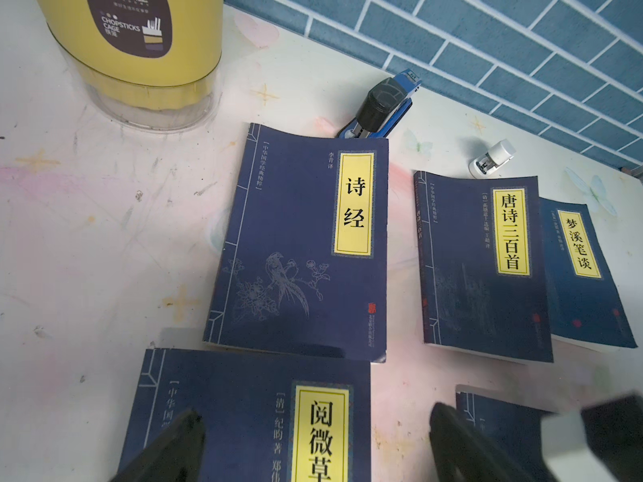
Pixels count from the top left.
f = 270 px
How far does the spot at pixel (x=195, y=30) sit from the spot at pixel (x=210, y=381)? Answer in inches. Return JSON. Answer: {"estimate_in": 7.9}
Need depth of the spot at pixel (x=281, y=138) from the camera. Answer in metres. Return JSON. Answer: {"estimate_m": 0.251}
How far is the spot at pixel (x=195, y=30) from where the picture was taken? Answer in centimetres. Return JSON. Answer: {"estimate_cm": 17.4}
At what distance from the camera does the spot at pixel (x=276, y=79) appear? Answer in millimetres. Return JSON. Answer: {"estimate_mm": 300}
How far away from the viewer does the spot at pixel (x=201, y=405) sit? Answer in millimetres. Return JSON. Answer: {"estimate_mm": 147}
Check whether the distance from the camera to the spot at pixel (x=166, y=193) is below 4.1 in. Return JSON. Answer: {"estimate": false}
